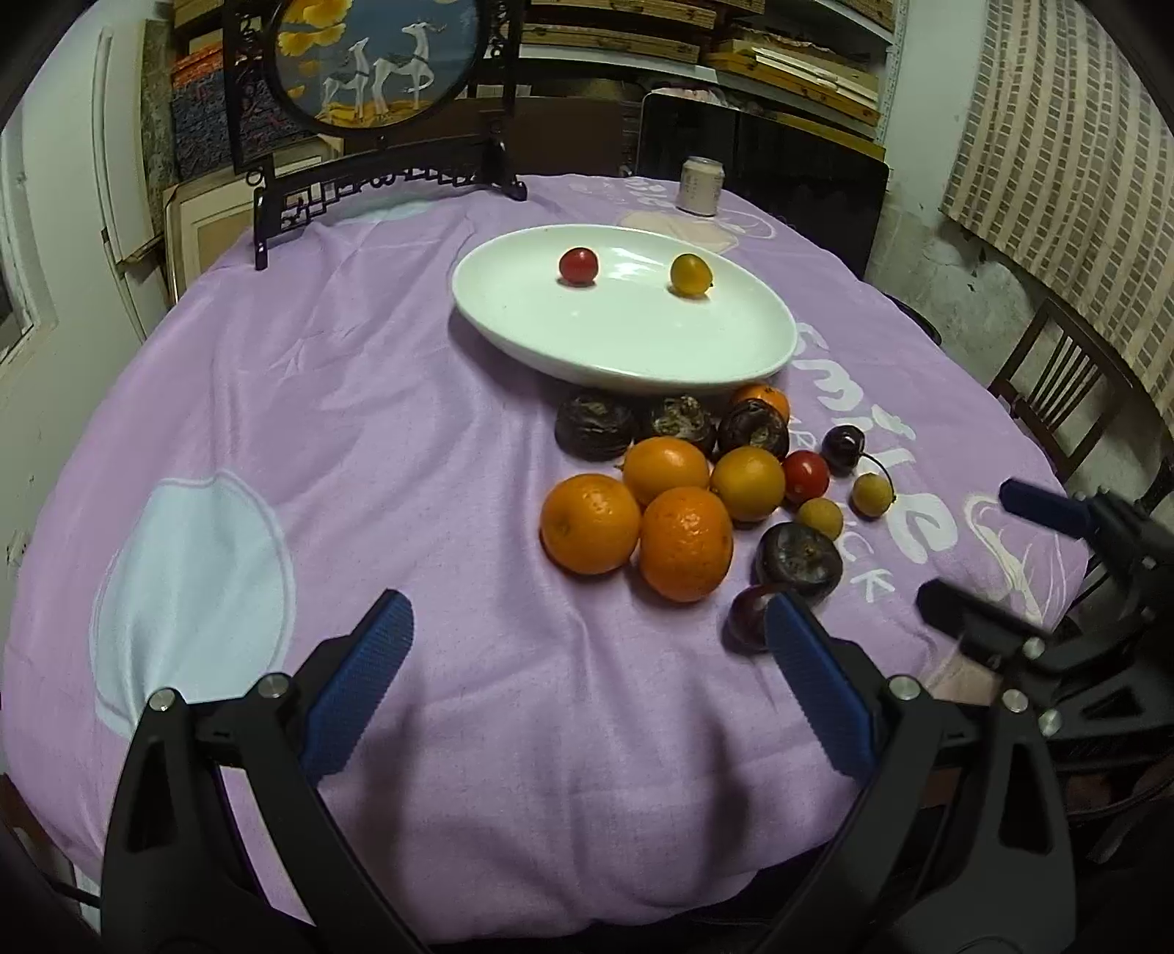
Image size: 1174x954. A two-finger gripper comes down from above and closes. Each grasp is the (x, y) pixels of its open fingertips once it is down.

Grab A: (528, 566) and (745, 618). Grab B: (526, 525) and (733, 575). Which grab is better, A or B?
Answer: B

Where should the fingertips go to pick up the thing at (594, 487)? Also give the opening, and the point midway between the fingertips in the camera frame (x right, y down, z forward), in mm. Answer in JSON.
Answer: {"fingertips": [[528, 519], [733, 564]], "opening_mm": 90, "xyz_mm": [19, 33, 187]}

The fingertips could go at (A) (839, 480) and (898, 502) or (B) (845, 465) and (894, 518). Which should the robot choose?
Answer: A

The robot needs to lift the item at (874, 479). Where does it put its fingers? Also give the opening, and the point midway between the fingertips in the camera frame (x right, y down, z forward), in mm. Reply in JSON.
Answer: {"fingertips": [[838, 481], [899, 503]], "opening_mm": 47, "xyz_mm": [167, 16, 228]}

